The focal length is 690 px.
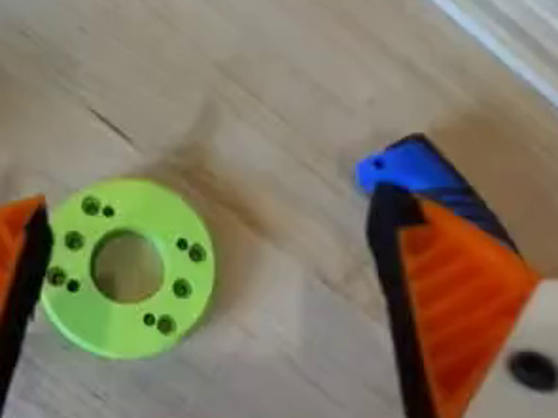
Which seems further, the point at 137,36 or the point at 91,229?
the point at 137,36

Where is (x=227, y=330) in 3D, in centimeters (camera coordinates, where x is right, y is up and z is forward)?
(-2.7, -6.3, 36.3)

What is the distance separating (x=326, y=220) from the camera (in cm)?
39.3

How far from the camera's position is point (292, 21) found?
42.4 cm

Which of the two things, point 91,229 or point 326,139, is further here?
point 326,139

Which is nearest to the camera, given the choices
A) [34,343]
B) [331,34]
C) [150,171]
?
[34,343]

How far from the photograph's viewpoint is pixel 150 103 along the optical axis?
38.7 centimetres

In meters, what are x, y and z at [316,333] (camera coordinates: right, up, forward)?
(0.019, -0.066, 0.374)

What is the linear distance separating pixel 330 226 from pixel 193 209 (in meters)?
0.077

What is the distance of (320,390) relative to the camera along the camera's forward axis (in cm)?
36.6

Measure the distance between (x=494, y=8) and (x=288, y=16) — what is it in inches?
5.09

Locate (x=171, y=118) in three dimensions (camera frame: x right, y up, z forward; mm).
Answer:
(-61, 52, 387)

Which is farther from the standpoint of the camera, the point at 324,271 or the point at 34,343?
the point at 324,271

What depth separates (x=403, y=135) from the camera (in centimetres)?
42.0

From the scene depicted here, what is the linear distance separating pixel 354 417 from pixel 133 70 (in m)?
0.224

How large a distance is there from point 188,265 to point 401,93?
0.571 ft

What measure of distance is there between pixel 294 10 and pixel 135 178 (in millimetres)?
147

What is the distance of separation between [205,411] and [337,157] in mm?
160

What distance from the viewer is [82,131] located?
1.222ft

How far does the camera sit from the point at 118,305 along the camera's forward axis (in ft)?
1.089

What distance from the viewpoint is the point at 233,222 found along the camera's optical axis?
1.244 feet

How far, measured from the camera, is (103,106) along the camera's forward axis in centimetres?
37.9

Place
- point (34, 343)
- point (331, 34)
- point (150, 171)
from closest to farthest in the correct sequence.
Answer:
1. point (34, 343)
2. point (150, 171)
3. point (331, 34)
